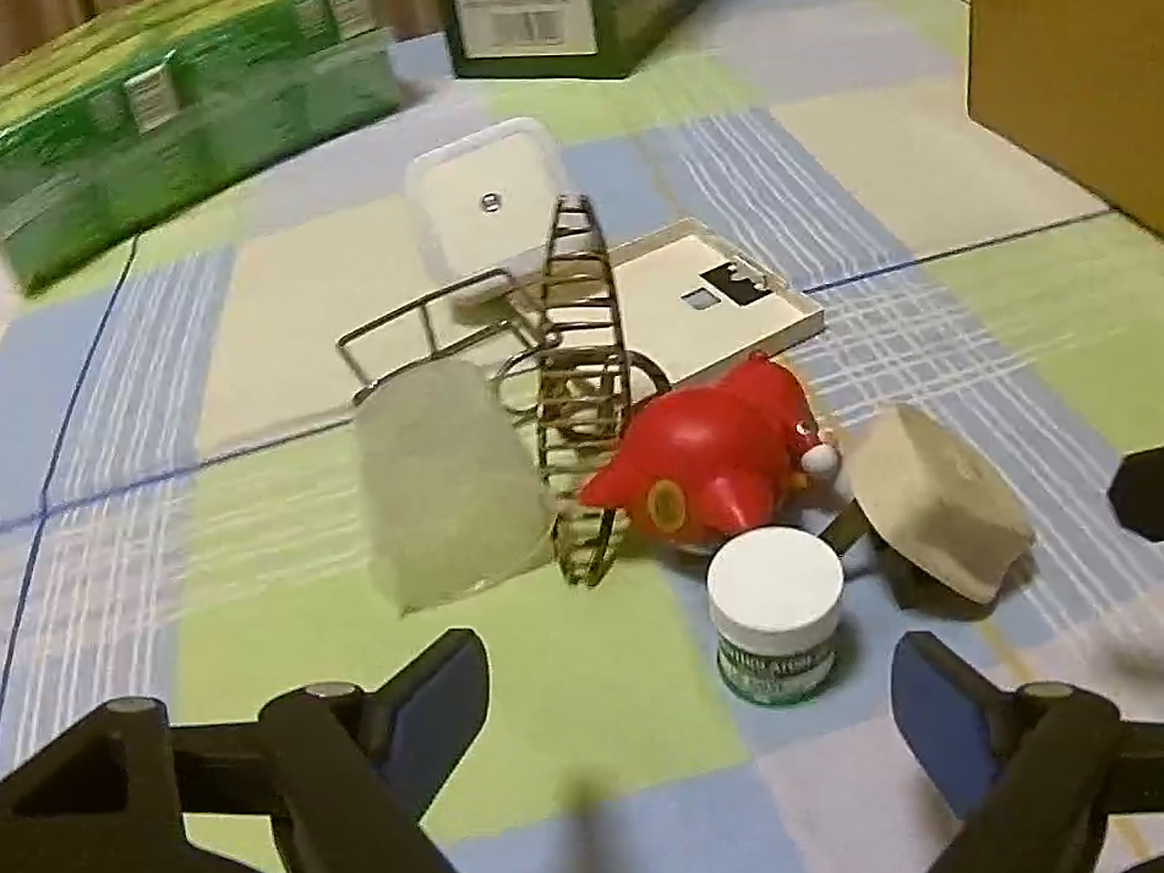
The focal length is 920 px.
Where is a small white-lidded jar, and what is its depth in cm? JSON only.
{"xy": [775, 582], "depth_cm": 20.5}
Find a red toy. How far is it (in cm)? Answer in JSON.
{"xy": [706, 459], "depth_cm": 22.9}
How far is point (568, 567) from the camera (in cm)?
24.8
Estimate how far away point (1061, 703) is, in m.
0.10
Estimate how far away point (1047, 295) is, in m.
0.34
